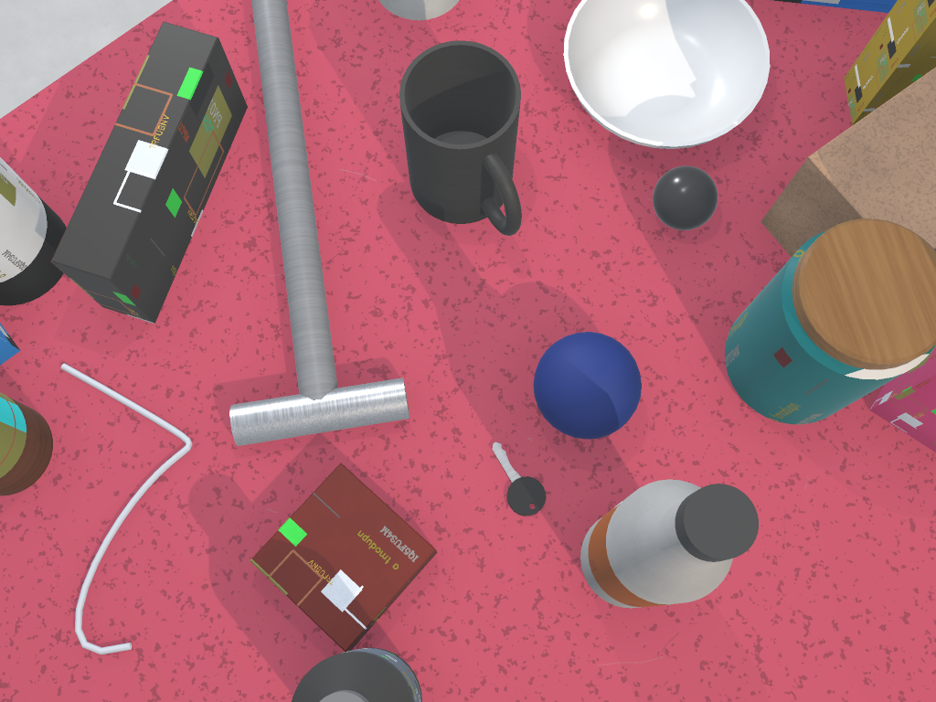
Operator: What's the grasp width for the mug seen at 462,112? Report lengths in centimetres.
Robot: Roughly 6.7 cm.
Operator: Can you estimate how wide the box seen at 344,558 actually is? Report lengths in centimetres.
Robot: Roughly 8.0 cm.
Operator: Estimate how far from the lens the hammer is. Report lengths in centimetres.
Robot: Roughly 63.7 cm.
Operator: In the real world, how wide is the ball seen at 685,197? Report lengths in centimetres.
Robot: Roughly 4.1 cm.
Operator: Determine the distance from the mug seen at 462,112 to the ball seen at 685,197. Report lengths in centimetres.
Robot: Roughly 16.0 cm.
Operator: I want to know how far the ball seen at 685,197 is from the camera. Report lengths in centimetres.
Robot: Roughly 63.5 cm.
